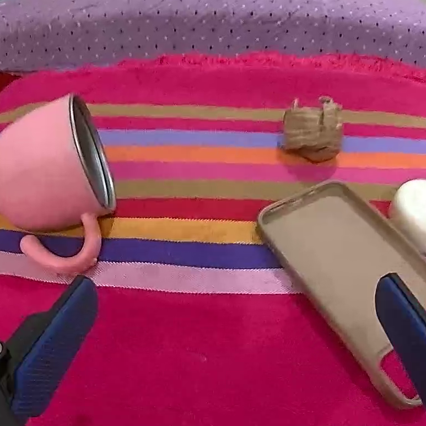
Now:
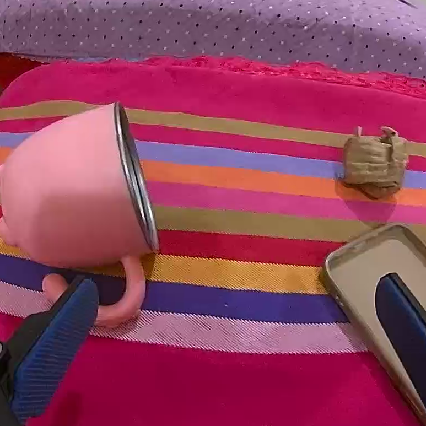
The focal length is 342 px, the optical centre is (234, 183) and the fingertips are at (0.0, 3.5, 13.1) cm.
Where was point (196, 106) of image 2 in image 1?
[154, 97]
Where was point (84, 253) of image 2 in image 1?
[52, 217]
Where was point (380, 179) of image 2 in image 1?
[314, 141]
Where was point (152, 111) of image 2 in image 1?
[116, 105]
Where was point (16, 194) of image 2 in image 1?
out of view
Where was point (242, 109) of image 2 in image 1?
[195, 97]
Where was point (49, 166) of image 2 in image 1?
[21, 149]
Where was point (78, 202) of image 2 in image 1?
[45, 176]
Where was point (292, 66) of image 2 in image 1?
[246, 56]
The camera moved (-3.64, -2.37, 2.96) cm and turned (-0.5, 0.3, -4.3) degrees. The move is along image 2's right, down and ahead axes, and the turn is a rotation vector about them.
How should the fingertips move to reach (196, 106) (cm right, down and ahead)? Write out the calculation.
Match in image 1: (154, 97)
Lens distortion: small
Corrected for the turn = (154, 97) rotated by (0.5, -0.3, 4.3) degrees = (159, 88)
Disparity in x = 159 - 196 = -37 px
Pixels from centre = 159 - 234 = -75 px
Depth = (focal length * move right - pixels from centre * move ahead) / disparity = (342 * (-3.64) - (-75) * 2.96) / (-37) = (-1244.88 - (-222)) / (-37) = -1022.88 / (-37) = 27.6 cm
Right of the camera: about -3.1 cm
Down from the camera: about -6.4 cm
From the fingertips = (right, down, depth) - fingertips = (-3.1, -6.4, 27.6) - (0.0, 3.5, 13.1) = (-3.1, -9.9, 14.5) cm
Would the fingertips close on that exact spot? no
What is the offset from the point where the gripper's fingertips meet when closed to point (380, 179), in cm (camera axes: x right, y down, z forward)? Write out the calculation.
Match in image 1: (314, 141)
Lens distortion: too large to triangulate
Depth: about 20.7 cm
Right of the camera: about 9.5 cm
Down from the camera: about -0.3 cm
From the fingertips = (right, down, depth) - fingertips = (9.5, -0.3, 20.7) - (0.0, 3.5, 13.1) = (9.5, -3.8, 7.6) cm
Would the fingertips close on that exact spot? no
